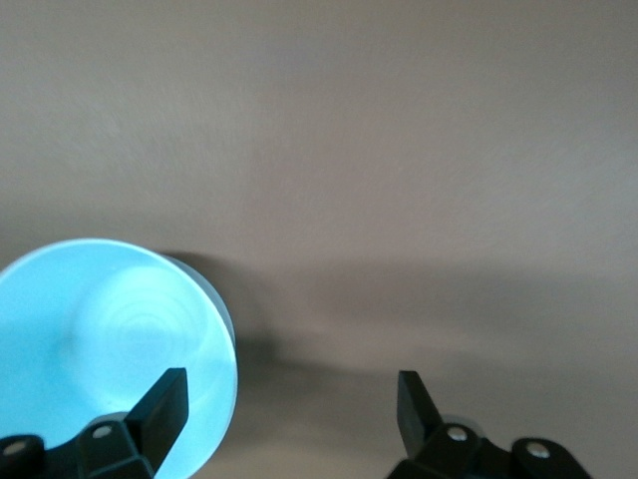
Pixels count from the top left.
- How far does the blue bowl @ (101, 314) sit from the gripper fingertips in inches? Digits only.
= 4.5
